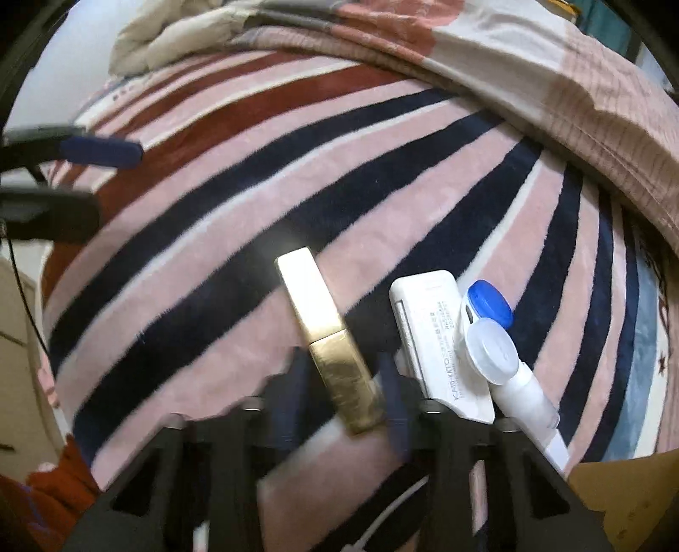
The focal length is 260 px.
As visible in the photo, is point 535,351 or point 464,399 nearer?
point 464,399

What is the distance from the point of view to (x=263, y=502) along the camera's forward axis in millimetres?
86

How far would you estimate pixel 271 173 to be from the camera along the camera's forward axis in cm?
16.3

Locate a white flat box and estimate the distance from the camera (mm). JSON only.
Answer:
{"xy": [437, 340], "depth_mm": 108}

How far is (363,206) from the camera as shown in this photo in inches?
6.07

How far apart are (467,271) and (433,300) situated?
4.1cm

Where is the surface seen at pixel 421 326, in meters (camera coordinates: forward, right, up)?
(0.111, 0.037, -0.016)

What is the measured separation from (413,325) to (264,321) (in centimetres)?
7.0

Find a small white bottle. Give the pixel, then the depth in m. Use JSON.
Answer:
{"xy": [526, 395], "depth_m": 0.094}

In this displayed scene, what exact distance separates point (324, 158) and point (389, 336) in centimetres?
13.1

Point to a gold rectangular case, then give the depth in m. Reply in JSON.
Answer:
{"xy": [329, 344], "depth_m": 0.111}

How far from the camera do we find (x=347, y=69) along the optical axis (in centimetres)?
26.3

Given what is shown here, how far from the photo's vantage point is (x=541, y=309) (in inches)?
5.19

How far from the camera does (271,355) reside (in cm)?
11.6

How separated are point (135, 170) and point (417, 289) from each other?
0.252m

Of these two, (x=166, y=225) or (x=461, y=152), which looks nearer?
(x=166, y=225)

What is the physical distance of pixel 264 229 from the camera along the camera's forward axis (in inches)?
5.66

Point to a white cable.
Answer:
(387, 511)

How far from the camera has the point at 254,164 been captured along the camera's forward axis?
0.546 ft

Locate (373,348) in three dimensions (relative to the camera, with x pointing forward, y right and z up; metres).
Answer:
(0.120, 0.016, -0.027)

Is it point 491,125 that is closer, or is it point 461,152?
point 461,152
